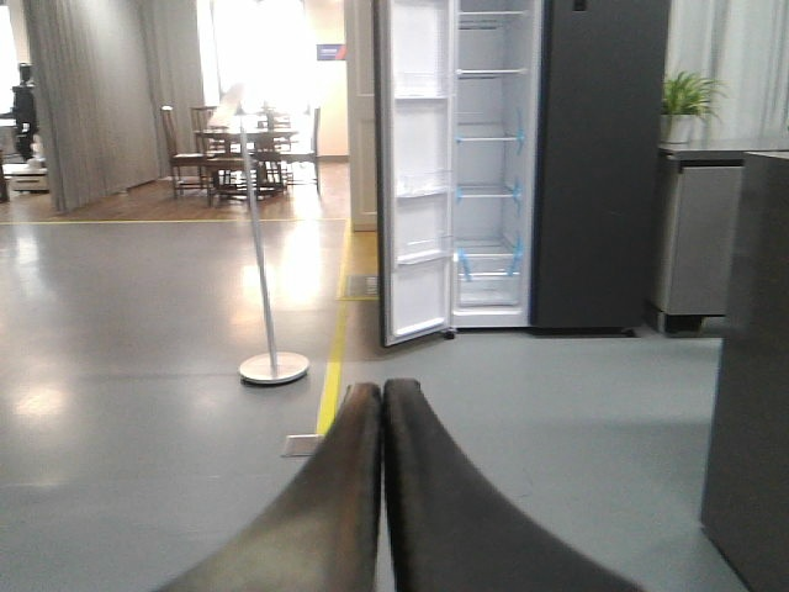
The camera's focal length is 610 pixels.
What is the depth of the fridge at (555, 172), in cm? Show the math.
Physical span ~ 116.8 cm
Edges: (377, 172), (654, 172)
Span in the image = 654 - 377 = 277 px
Distance from the camera = focal length * physical span / span in the image = 610 * 116.8 / 277 = 257.2 cm
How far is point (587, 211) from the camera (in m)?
2.59
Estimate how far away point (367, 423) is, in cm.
9.7
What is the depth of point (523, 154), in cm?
268.7
